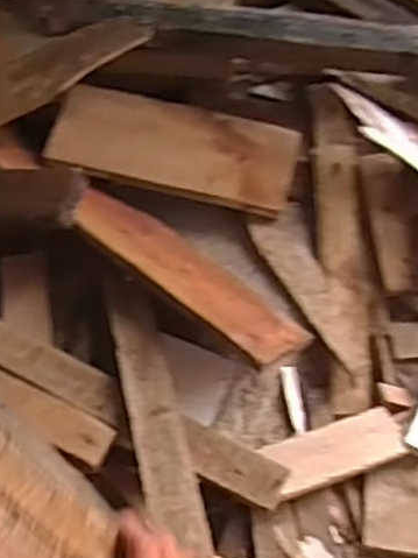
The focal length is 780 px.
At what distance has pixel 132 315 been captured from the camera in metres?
0.84

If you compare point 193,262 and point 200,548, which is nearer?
point 200,548

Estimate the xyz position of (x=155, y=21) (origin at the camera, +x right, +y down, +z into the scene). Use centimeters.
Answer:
(-6.5, -31.1, 94.7)

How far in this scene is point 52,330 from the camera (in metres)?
0.85

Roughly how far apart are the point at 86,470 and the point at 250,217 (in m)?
0.36

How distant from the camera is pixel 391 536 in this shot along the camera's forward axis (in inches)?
30.92

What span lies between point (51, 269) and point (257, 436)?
0.30 metres

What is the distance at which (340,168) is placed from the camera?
953 millimetres

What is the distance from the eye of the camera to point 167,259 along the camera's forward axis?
851 millimetres

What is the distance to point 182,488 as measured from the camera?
716mm

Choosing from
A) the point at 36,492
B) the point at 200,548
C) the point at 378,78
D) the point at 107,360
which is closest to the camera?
the point at 36,492

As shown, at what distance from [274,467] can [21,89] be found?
1.717 ft

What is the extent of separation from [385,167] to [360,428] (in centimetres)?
31.0

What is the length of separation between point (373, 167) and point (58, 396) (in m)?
0.46

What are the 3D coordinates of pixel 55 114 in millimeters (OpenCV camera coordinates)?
(-195, -208, 982)

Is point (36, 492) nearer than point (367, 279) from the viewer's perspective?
Yes

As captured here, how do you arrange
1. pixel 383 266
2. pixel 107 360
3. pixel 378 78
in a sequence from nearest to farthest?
pixel 107 360 → pixel 383 266 → pixel 378 78

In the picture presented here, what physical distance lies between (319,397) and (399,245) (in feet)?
0.66

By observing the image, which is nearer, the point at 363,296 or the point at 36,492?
the point at 36,492

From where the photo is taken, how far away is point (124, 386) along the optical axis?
77.6 cm

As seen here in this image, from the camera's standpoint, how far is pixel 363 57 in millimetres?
975

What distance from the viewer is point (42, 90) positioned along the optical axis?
921mm

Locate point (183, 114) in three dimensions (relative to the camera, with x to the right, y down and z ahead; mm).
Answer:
(-32, -201, 958)
